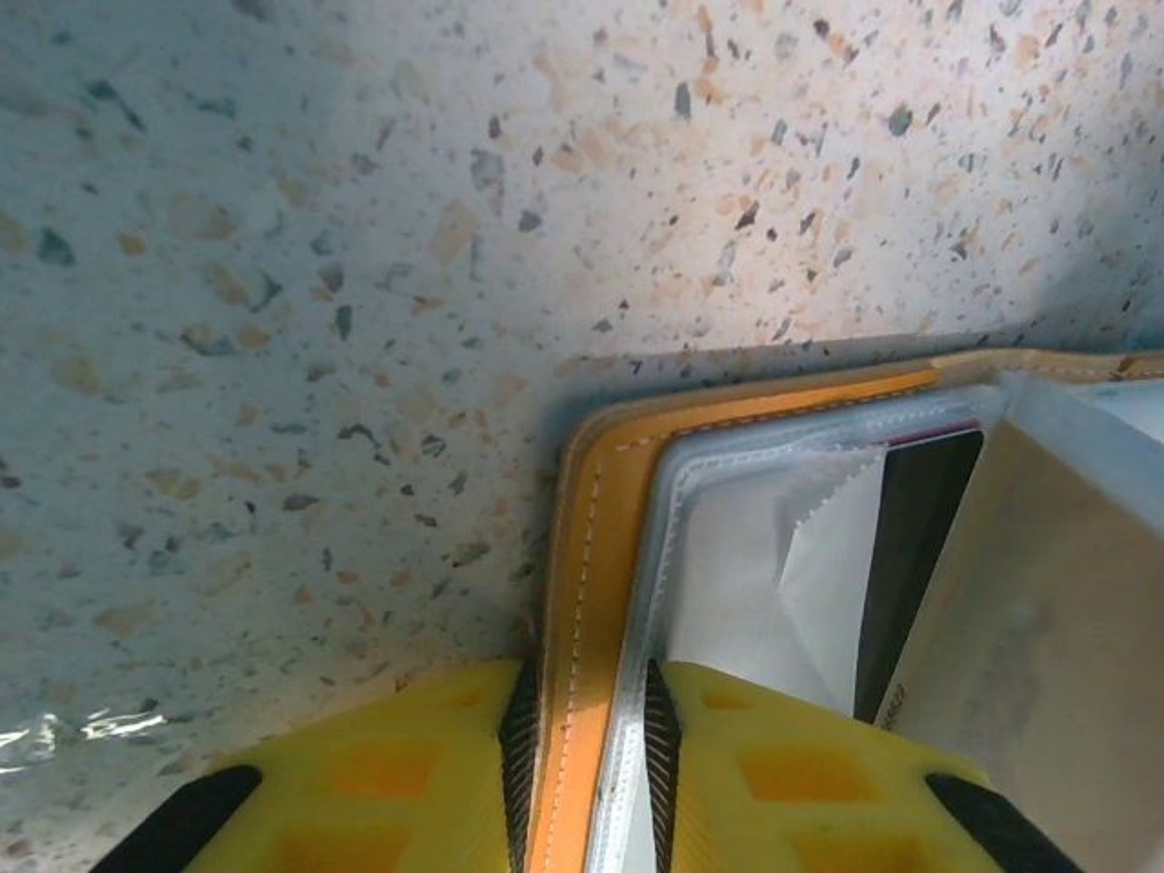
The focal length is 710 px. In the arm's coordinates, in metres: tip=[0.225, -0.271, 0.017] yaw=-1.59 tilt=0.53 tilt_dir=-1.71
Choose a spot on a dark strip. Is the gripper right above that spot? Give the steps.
Dark strip: at (919, 548)
Where the gripper would land: (591, 695)
Error right in the image ≈ 0.052 m
Error up in the image ≈ 0.009 m
Image right, in the arm's axes = (cos(yaw), sin(yaw)) = (cos(-1.59), sin(-1.59)) = (-0.019, -1.000)
Image up, in the arm's axes = (-sin(yaw), cos(yaw)) = (1.000, -0.019)
Move = error right × image right + error up × image up = 0.052 × (-0.019, -1.000) + 0.009 × (1.000, -0.019) = (0.008, -0.052) m
New position = tip + move = (0.225, -0.271) + (0.008, -0.052) = (0.233, -0.323) m
Distance to move = √(0.008² + (-0.052)²) = 0.053 m
Lined up (within 0.02 m)? 0.053 ≥ 0.02, so no
